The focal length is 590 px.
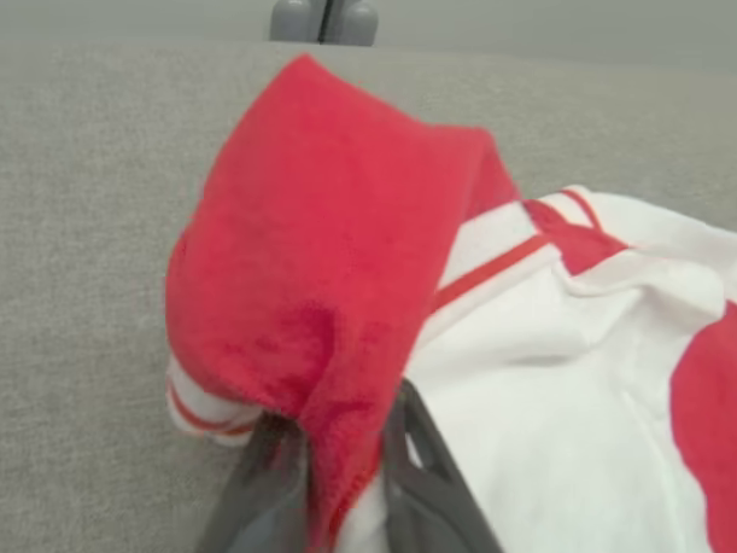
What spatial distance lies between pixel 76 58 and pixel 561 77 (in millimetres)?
273

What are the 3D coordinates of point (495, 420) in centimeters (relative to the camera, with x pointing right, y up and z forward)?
(2.6, -3.0, 12.0)

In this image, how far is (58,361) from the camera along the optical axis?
0.162 m

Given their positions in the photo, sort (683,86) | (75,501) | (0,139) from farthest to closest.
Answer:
(683,86) > (0,139) > (75,501)

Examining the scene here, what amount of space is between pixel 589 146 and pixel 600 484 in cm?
23.5

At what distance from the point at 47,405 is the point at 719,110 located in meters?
0.438

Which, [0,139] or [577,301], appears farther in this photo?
[0,139]

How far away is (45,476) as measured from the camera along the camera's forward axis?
141 millimetres

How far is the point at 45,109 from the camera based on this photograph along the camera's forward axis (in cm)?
23.9

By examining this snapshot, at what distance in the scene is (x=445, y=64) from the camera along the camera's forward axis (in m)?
0.356

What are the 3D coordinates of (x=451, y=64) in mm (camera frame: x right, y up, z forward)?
(48, 122, 358)

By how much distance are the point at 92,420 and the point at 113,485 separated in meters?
0.020

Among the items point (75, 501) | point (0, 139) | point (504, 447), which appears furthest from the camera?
point (0, 139)

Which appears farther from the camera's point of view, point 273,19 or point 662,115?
point 273,19

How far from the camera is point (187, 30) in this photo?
0.608m

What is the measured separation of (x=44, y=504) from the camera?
136mm

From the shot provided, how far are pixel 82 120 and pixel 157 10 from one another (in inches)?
15.90

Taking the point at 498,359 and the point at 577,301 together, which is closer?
the point at 498,359

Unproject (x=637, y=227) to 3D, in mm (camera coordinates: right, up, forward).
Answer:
(94, 17, 210)

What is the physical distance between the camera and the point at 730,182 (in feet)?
1.096

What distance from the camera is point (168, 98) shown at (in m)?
0.264

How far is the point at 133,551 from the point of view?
134 millimetres
